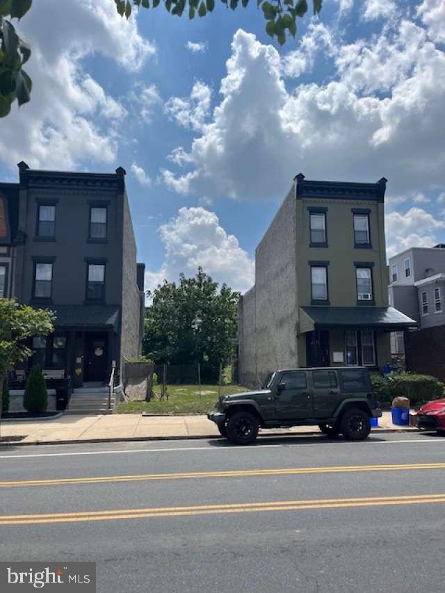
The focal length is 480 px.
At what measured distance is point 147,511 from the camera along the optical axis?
6156 mm

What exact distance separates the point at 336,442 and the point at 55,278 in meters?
16.2

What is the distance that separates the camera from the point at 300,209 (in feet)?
78.2

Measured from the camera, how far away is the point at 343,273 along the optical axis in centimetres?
2395

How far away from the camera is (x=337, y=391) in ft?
41.1

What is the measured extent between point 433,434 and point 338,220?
13129 mm

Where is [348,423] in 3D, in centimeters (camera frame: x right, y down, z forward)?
(329, 332, 1243)

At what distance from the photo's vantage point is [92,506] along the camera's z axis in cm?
644

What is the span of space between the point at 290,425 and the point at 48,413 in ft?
34.4

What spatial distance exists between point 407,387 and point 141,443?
11.6 meters

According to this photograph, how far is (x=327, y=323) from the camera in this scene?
2144 cm

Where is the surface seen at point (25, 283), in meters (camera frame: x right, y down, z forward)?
(-9.45, -0.63, 22.84)

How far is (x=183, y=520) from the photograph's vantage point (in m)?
5.77

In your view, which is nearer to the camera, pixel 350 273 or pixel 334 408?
pixel 334 408

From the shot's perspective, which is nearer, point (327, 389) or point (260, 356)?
point (327, 389)

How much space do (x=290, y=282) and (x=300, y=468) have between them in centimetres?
1669

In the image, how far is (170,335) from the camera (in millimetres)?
42344

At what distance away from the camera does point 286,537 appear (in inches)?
203

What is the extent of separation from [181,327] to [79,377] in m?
20.0

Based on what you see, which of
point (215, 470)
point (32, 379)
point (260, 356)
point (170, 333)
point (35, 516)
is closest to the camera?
point (35, 516)

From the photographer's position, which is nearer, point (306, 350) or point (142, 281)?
point (306, 350)

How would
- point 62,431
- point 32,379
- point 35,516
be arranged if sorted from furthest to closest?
point 32,379 → point 62,431 → point 35,516

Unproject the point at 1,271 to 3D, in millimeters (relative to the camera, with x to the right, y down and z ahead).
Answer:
(-10655, -1204, 22922)
